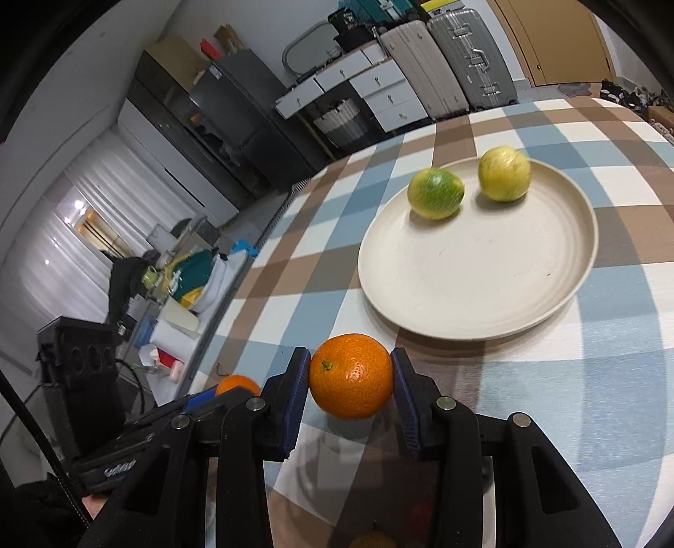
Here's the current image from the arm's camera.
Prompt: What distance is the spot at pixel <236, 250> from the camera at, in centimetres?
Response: around 138.8 centimetres

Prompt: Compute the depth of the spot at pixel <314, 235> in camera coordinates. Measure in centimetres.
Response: around 36.8 centimetres

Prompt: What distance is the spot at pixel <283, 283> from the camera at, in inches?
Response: around 13.1 inches

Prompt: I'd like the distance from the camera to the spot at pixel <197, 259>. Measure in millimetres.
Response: around 812 millimetres

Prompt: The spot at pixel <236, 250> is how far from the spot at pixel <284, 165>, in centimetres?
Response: around 154.6 centimetres

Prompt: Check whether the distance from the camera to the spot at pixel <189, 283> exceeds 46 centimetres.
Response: yes

